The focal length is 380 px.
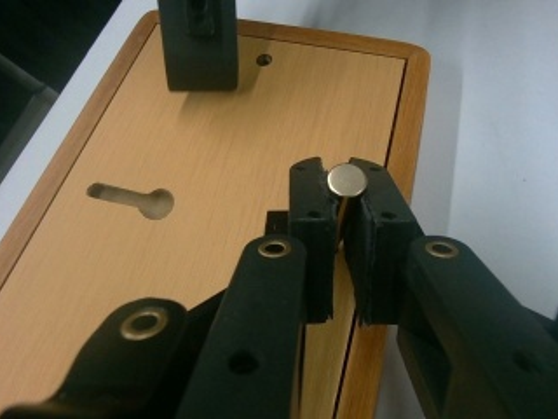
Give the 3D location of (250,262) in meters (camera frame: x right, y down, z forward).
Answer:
(-0.005, 0.010, 0.072)

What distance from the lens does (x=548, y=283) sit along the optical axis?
0.096m

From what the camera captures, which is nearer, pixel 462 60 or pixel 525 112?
pixel 525 112

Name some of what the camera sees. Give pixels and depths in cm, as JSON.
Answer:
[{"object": "small metal pin", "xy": [346, 182], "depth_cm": 9.2}]

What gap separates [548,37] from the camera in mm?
132

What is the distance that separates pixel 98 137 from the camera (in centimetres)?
14.2

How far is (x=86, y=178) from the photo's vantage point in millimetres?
133

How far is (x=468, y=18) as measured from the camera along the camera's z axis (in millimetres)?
159

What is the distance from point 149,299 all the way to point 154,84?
0.113 metres

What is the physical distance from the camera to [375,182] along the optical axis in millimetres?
93

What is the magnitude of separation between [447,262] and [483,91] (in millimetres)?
98

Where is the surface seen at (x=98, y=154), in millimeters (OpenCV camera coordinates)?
(-63, -19, 138)

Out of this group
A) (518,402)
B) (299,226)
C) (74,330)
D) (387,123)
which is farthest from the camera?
(387,123)

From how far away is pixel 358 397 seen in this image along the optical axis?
101mm

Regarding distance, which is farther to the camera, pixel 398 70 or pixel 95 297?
pixel 398 70

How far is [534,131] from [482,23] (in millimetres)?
64

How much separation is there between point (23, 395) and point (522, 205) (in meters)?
0.151

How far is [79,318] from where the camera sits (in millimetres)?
109
